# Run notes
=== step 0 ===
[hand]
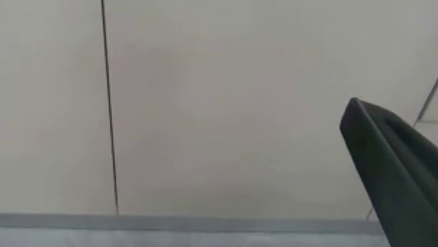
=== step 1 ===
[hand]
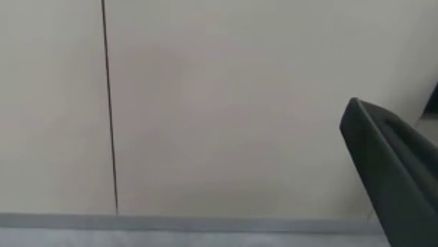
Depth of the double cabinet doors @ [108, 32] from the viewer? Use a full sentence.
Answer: From the lens, the double cabinet doors @ [108, 32] are about 50.1 centimeters away.
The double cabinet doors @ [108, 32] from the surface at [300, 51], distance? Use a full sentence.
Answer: The 3D distance between the double cabinet doors @ [108, 32] and the surface at [300, 51] comes to 21.3 centimeters.
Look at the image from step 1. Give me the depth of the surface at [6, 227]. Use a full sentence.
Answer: Seen from the camera, the surface at [6, 227] lies at a depth of 76.2 centimeters.
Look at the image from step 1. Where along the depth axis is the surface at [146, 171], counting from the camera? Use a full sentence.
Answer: Along the camera's viewing axis, the surface at [146, 171] is 65.5 centimeters out.
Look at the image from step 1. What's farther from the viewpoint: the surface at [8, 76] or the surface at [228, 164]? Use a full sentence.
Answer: Of the surface at [8, 76] and the surface at [228, 164], the one sitting further away is the surface at [228, 164].
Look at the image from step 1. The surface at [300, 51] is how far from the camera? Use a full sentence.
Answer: The camera is separated from the surface at [300, 51] by 55.2 centimeters.
